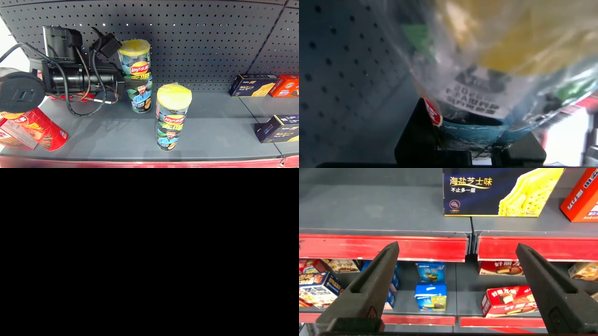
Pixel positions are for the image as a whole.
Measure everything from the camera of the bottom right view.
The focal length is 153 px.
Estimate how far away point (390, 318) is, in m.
0.533
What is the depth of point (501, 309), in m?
0.480
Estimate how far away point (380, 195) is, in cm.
29.4
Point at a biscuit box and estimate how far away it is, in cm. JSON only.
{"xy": [500, 191], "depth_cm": 21.5}
